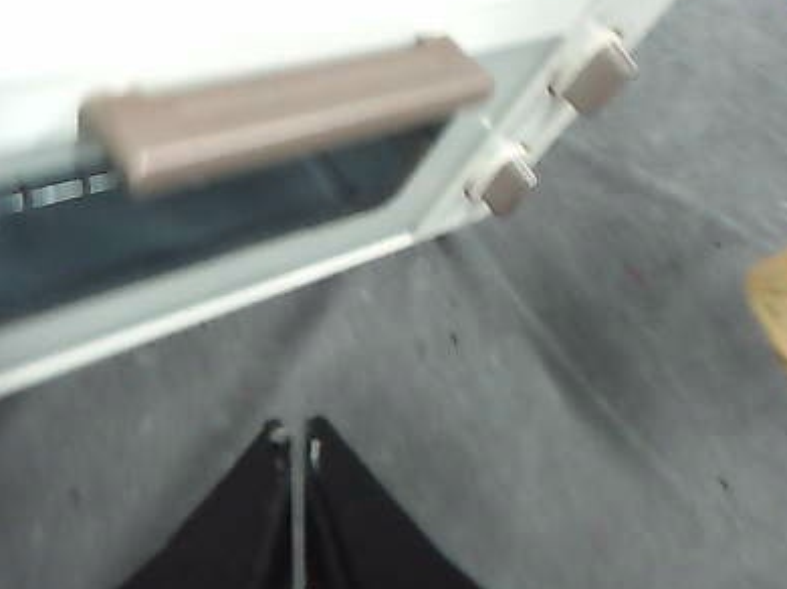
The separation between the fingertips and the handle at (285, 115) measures 5 inches.
